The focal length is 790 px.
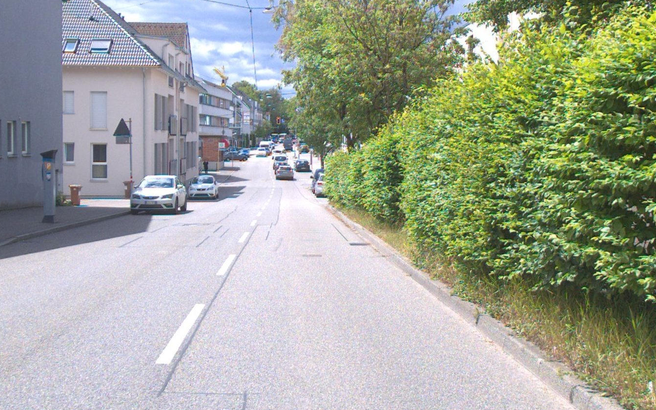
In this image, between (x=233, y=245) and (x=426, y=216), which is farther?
(x=233, y=245)

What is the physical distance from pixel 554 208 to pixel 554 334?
111 cm

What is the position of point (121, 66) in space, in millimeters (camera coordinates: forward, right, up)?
(45615, -12089, 7723)

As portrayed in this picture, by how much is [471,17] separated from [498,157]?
21.1 feet

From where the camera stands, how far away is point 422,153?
12.0 metres

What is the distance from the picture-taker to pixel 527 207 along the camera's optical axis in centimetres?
684

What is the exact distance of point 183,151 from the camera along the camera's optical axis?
61871 mm

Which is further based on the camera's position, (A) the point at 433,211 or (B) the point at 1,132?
(B) the point at 1,132

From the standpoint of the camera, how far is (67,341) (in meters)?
7.28

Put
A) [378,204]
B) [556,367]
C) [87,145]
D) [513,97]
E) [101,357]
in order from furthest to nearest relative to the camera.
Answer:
[87,145], [378,204], [513,97], [101,357], [556,367]

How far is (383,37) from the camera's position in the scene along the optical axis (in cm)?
2359

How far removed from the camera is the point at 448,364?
261 inches

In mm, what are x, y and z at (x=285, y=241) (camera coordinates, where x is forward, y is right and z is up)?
(18172, -979, -808)

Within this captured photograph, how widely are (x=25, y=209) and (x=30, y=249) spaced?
46.9 ft

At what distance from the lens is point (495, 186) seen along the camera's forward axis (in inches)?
317

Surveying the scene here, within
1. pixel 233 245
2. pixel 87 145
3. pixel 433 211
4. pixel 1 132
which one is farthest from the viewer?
pixel 87 145

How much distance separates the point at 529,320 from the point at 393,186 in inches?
435

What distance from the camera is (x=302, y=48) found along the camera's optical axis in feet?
90.8

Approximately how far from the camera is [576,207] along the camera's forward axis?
19.9ft

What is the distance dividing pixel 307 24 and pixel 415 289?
61.3 feet

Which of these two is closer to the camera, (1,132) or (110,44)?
(1,132)

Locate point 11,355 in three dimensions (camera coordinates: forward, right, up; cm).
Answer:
(668, -267, -121)

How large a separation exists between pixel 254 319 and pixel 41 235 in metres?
12.5
